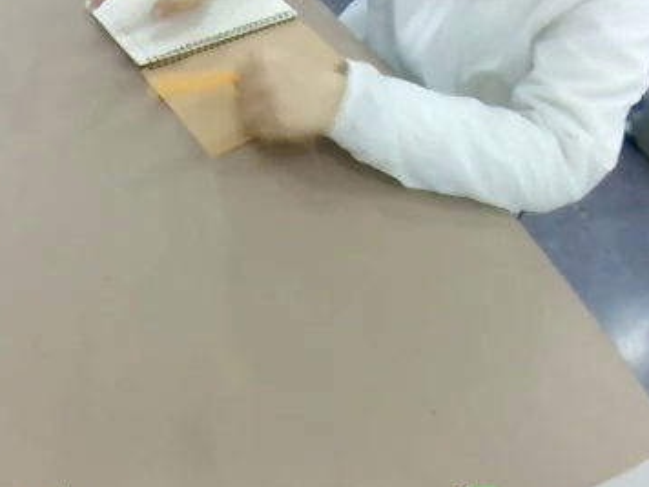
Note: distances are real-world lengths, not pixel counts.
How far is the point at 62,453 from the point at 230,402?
136 millimetres

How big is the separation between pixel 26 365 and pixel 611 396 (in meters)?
0.518

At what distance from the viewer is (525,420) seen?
21.34 inches

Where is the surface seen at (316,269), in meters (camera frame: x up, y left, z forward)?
(-0.022, 0.007, 0.581)

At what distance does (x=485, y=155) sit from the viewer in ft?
2.023

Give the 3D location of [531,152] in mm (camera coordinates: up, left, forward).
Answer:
(91, -200, 621)

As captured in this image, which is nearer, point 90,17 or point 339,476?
point 339,476

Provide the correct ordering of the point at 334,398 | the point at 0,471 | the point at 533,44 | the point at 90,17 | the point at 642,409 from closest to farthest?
the point at 0,471, the point at 334,398, the point at 642,409, the point at 533,44, the point at 90,17

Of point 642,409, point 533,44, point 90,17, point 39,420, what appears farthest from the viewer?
point 90,17

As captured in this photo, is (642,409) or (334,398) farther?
(642,409)

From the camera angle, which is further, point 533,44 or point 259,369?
point 533,44

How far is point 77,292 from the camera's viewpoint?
20.60 inches

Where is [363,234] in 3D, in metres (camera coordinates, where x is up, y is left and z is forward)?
(0.009, -0.036, 0.612)

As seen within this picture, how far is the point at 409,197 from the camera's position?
64.8 cm

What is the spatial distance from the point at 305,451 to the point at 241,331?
11.2 centimetres

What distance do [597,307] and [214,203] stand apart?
1462 mm

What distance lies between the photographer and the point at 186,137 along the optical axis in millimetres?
635

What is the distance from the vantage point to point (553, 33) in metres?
0.624

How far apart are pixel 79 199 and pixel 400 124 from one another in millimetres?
302

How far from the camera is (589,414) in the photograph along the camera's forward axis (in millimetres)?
558

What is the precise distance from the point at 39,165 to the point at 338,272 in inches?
11.76

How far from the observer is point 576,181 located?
0.638 m

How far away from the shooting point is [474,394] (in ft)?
1.790
